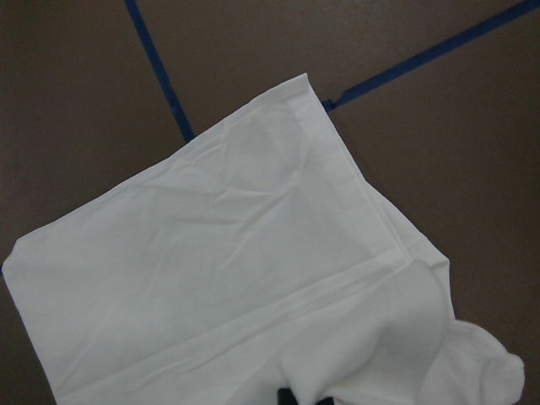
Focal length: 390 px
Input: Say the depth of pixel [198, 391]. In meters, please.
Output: 0.32 m
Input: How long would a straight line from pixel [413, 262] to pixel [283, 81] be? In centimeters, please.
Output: 18 cm
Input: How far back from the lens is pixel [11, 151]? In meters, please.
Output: 0.38 m
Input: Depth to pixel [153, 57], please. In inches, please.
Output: 14 in
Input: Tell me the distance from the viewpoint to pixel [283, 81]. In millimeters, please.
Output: 334 mm
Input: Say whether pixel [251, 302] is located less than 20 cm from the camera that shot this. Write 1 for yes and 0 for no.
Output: 0
